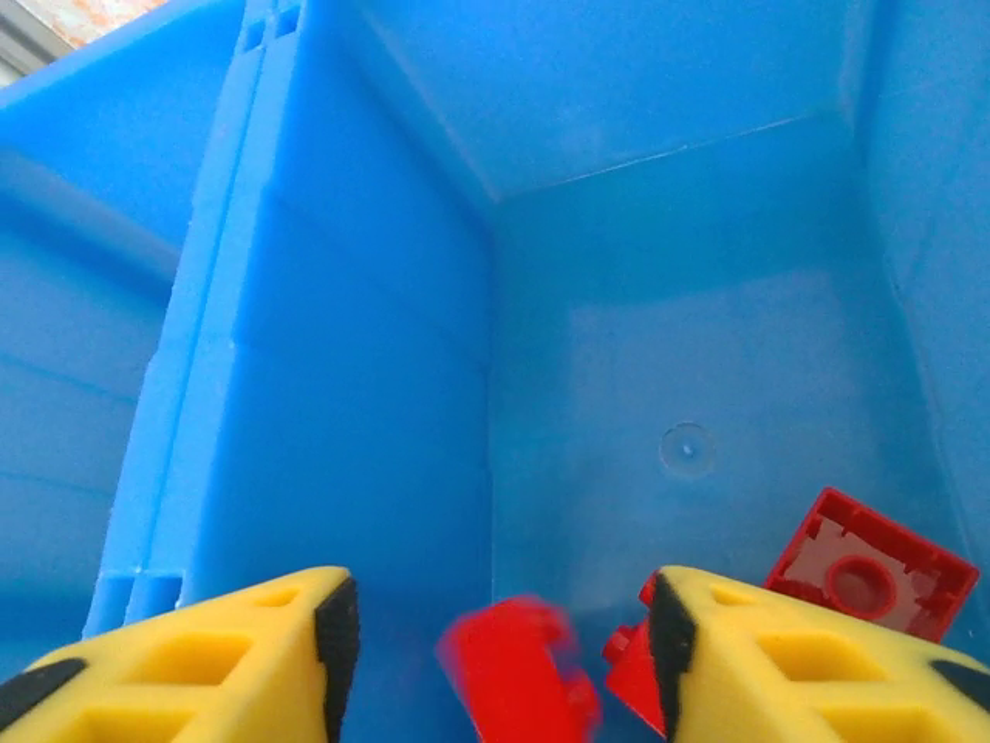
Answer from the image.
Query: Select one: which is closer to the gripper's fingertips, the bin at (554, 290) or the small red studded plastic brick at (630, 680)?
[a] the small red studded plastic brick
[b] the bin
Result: a
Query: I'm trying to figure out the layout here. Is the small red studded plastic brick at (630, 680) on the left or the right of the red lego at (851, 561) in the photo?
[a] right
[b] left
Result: b
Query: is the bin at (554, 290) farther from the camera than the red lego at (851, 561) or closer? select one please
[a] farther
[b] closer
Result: a
